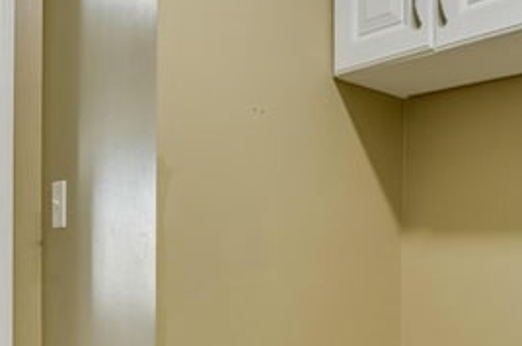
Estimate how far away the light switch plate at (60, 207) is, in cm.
164.3
